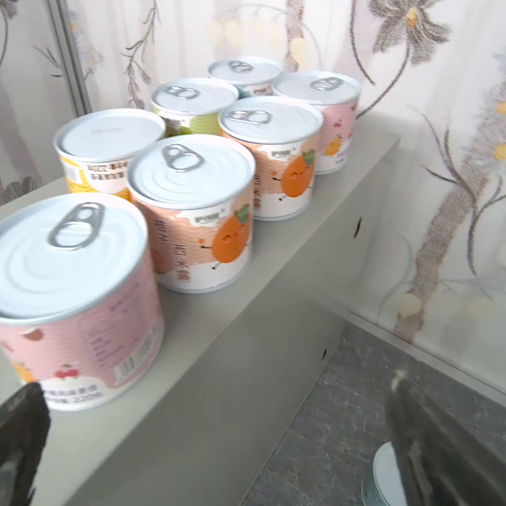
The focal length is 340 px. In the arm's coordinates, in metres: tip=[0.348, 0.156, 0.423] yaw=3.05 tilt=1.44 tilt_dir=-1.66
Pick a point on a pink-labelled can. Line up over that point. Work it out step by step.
Pink-labelled can: at (59, 287)
Where the gripper would land: (215, 498)
Error right in the image ≈ -0.061 m
Error up in the image ≈ 0.047 m
Image right, in the arm's axes = (cos(yaw), sin(yaw)) = (cos(3.05), sin(3.05)) = (-0.996, 0.091)
Image up, in the arm's axes = (-sin(yaw), cos(yaw)) = (-0.091, -0.996)
Move = error right × image right + error up × image up = -0.061 × (-0.996, 0.091) + 0.047 × (-0.091, -0.996) = (0.056, -0.052) m
New position = tip + move = (0.348, 0.156) + (0.056, -0.052) = (0.404, 0.104) m
Distance to move = √(0.056² + (-0.052)²) = 0.076 m
Lined up before moving (within 0.02 m)? 0.076 ≥ 0.02, so no
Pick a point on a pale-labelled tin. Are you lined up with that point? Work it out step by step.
Pale-labelled tin: at (190, 175)
Where the gripper would land: (215, 498)
Error right in the image ≈ -0.011 m
Error up in the image ≈ 0.123 m
Image right, in the arm's axes = (cos(yaw), sin(yaw)) = (cos(3.05), sin(3.05)) = (-0.996, 0.091)
Image up, in the arm's axes = (-sin(yaw), cos(yaw)) = (-0.091, -0.996)
Move = error right × image right + error up × image up = -0.011 × (-0.996, 0.091) + 0.123 × (-0.091, -0.996) = (0.000, -0.124) m
New position = tip + move = (0.348, 0.156) + (0.000, -0.124) = (0.348, 0.032) m
Distance to move = √(0.000² + (-0.124)²) = 0.124 m
Lined up (within 0.02 m)? 0.124 ≥ 0.02, so no
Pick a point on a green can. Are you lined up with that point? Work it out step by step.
Green can: at (190, 101)
Where the gripper would land: (215, 498)
Error right in the image ≈ -0.016 m
Error up in the image ≈ 0.232 m
Image right, in the arm's axes = (cos(yaw), sin(yaw)) = (cos(3.05), sin(3.05)) = (-0.996, 0.091)
Image up, in the arm's axes = (-sin(yaw), cos(yaw)) = (-0.091, -0.996)
Move = error right × image right + error up × image up = -0.016 × (-0.996, 0.091) + 0.232 × (-0.091, -0.996) = (-0.005, -0.233) m
New position = tip + move = (0.348, 0.156) + (-0.005, -0.233) = (0.343, -0.077) m
Distance to move = √((-0.005)² + (-0.233)²) = 0.233 m
Lined up (within 0.02 m)? 0.233 ≥ 0.02, so no
